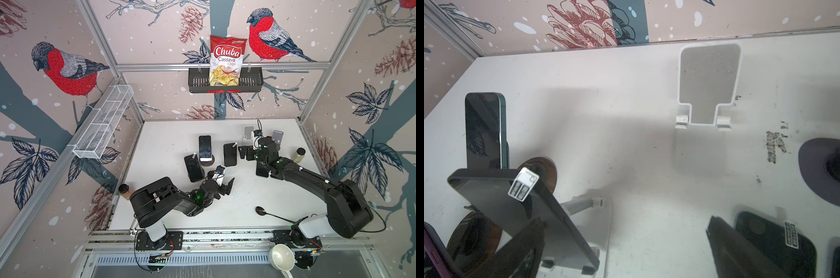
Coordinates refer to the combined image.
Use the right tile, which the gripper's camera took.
Input: the phone at pixel (x=523, y=210) or the empty white stand at pixel (x=709, y=84) nearer to camera
Output: The phone.
Input: What's the end-to-end length of the empty white stand at pixel (x=709, y=84)?
Output: Around 0.095 meters.
